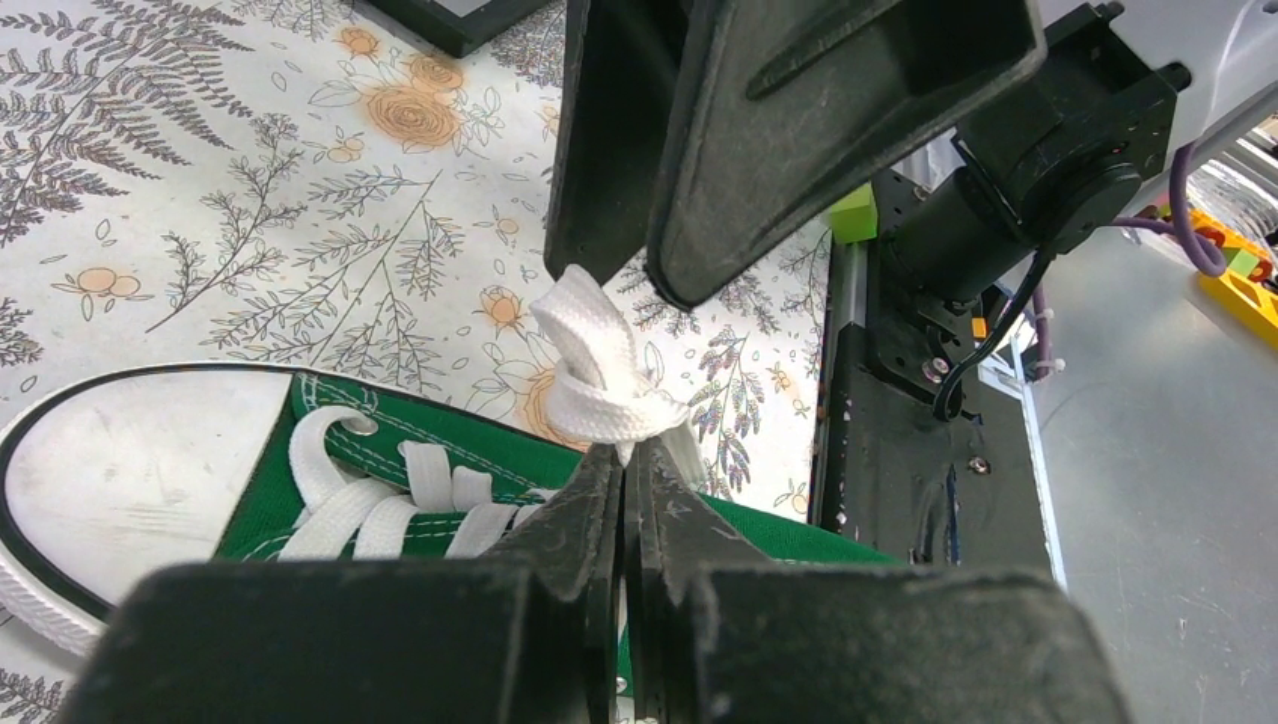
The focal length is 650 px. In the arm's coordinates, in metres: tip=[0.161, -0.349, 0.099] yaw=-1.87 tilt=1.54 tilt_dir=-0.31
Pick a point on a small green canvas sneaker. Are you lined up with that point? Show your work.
Small green canvas sneaker: at (180, 463)
Going straight down, the gripper lands at: (533, 578)
Gap right in the image ≈ -0.097 m
Gap up in the image ≈ -0.001 m
Image right, in the arm's axes = (cos(yaw), sin(yaw)) = (cos(-1.87), sin(-1.87)) = (-0.295, -0.956)
Image up, in the arm's axes = (-sin(yaw), cos(yaw)) = (0.956, -0.295)
Move = gap right · image right + gap up · image up = -0.097 · (-0.295, -0.956) + (-0.001) · (0.956, -0.295) = (0.028, 0.093) m
Goal = tip + move = (0.161, -0.349) + (0.028, 0.093) = (0.189, -0.256) m
Length of the move = √(0.028² + 0.093²) = 0.097 m
Lined up (within 0.02 m)? 0.097 ≥ 0.02, so no
